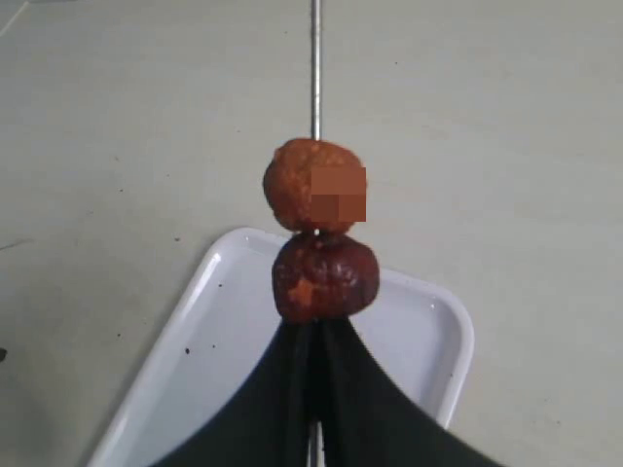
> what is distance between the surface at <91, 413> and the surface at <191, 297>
Just about 10.4 centimetres.
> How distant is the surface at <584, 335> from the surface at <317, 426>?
Roughly 18.3 centimetres in a straight line.
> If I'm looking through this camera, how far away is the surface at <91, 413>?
Its depth is about 33.3 centimetres.
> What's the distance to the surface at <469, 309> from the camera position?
Somewhere near 26.4 centimetres.
